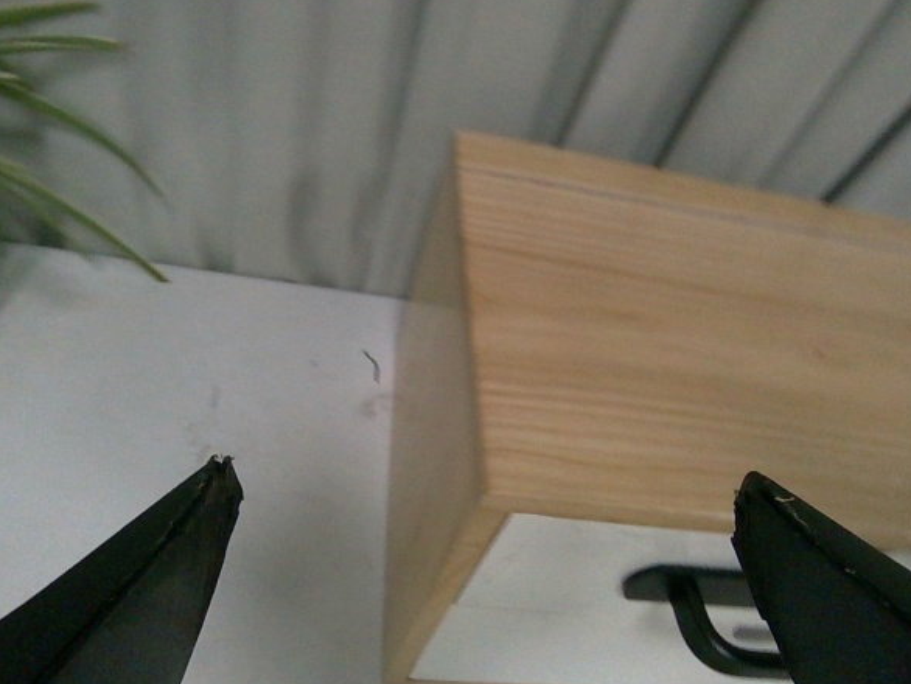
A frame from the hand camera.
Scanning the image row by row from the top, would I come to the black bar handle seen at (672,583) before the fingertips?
no
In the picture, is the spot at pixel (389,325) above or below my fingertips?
above
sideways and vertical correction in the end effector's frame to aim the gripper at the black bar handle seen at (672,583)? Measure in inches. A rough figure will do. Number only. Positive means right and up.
(4, -6)
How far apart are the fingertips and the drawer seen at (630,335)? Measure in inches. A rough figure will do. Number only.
8
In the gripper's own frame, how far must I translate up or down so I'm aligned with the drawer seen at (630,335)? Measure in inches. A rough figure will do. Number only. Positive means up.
-3
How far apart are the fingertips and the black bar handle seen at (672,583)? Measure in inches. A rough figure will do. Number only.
7
